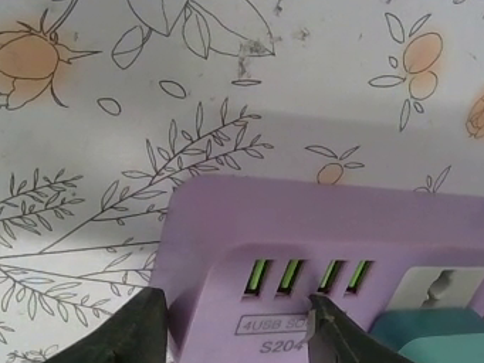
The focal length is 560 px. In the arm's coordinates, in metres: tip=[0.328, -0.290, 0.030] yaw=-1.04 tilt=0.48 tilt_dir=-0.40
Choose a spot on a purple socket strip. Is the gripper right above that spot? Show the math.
Purple socket strip: pixel (227, 223)
Where the gripper would land: (234, 302)
Error right in the image: about -0.002 m
Error up in the image: about 0.026 m
Image right, in the arm's axes = (cos(yaw), sin(yaw)) = (cos(-1.04), sin(-1.04)) = (0.506, -0.862)
Image up, in the arm's axes = (-sin(yaw), cos(yaw)) = (0.862, 0.506)
Move = error right * image right + error up * image up = -0.002 * (0.506, -0.862) + 0.026 * (0.862, 0.506) = (0.021, 0.015) m
New position = tip + move = (0.328, -0.290) + (0.021, 0.015) = (0.349, -0.275) m
Distance to move = sqrt(0.021^2 + 0.015^2) = 0.026 m
Lined up (within 0.02 m)? 0.026 >= 0.02, so no
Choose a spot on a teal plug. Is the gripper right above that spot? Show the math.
Teal plug: pixel (452, 343)
Where the gripper would land: (234, 302)
Error right in the image: about 0.056 m
Error up in the image: about -0.014 m
Image right, in the arm's axes = (cos(yaw), sin(yaw)) = (cos(-1.04), sin(-1.04)) = (0.506, -0.862)
Image up, in the arm's axes = (-sin(yaw), cos(yaw)) = (0.862, 0.506)
Move = error right * image right + error up * image up = 0.056 * (0.506, -0.862) + (-0.014) * (0.862, 0.506) = (0.016, -0.055) m
New position = tip + move = (0.328, -0.290) + (0.016, -0.055) = (0.344, -0.345) m
Distance to move = sqrt(0.016^2 + (-0.055)^2) = 0.057 m
Lined up (within 0.02 m)? 0.057 >= 0.02, so no
